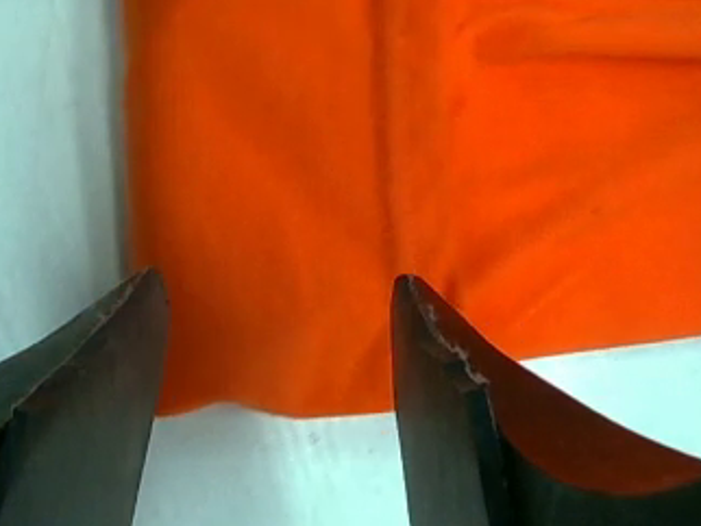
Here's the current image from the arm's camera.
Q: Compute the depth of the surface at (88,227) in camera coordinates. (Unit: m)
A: 0.199 metres.
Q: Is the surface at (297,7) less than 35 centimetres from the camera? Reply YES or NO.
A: YES.
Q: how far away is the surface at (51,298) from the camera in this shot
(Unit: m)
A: 0.197 metres.
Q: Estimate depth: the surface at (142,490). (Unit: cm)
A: 20.5 centimetres.
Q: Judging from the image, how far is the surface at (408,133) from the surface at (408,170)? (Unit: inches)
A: 0.4 inches.
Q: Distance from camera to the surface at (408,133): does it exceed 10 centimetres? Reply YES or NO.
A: YES.
